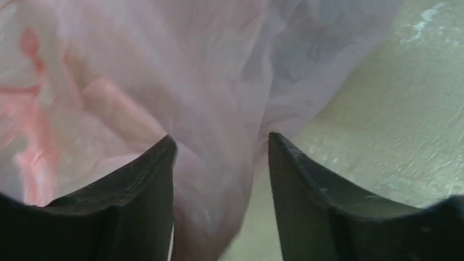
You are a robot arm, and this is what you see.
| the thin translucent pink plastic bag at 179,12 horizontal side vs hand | left |
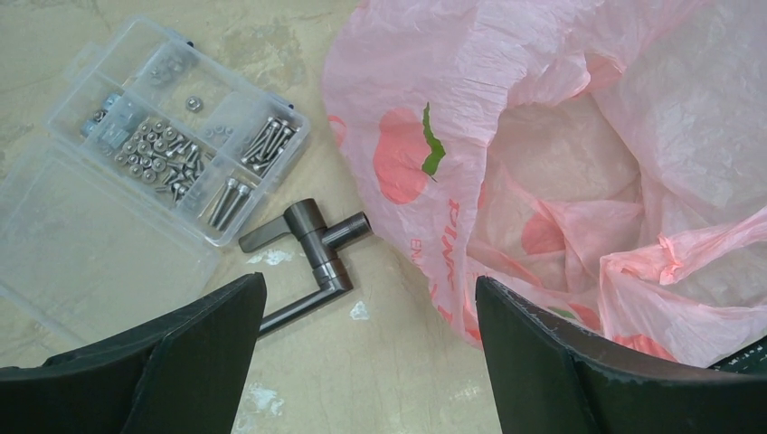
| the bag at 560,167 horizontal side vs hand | right |
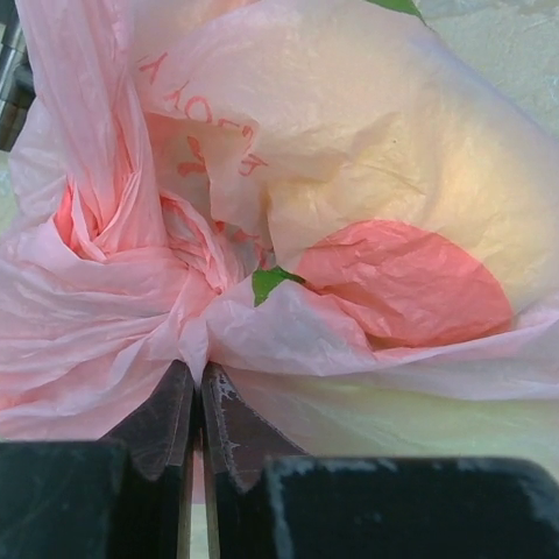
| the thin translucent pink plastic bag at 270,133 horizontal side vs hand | right |
